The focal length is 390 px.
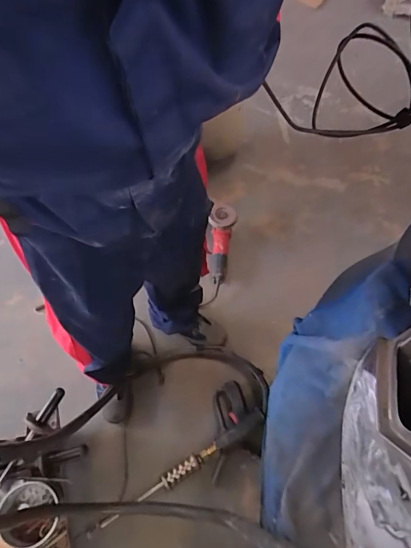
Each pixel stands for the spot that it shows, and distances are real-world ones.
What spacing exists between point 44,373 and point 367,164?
149.4 centimetres

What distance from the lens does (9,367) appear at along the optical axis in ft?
4.07

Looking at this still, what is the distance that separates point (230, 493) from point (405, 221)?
1215 millimetres

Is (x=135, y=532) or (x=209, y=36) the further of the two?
(x=135, y=532)

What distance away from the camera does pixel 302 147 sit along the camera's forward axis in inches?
69.17

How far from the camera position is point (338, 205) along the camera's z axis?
1.60 m

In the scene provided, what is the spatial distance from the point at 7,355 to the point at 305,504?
108.0 cm

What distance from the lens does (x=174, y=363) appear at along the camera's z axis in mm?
1250

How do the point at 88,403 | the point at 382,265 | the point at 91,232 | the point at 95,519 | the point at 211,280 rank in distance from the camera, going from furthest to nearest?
the point at 211,280
the point at 88,403
the point at 95,519
the point at 382,265
the point at 91,232

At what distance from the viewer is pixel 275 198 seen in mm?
1665

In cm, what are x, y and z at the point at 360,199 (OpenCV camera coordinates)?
(63.1, -30.4, 158.5)

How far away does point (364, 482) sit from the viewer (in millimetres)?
449

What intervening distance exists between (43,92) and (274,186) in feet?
5.07

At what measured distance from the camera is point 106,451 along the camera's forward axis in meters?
1.14

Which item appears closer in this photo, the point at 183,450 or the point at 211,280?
the point at 183,450

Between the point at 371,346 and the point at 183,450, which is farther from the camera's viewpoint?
the point at 183,450

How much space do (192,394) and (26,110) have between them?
1.09 m

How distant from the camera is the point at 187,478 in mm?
1072

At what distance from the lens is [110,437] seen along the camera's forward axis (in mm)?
1169

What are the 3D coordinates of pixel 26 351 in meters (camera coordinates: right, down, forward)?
(-0.586, 0.252, 1.274)

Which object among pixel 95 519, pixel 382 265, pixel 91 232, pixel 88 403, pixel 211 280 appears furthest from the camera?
pixel 211 280

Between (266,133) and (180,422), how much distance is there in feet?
4.36

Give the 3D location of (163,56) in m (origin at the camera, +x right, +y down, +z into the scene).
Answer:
(-0.027, -0.140, 0.252)
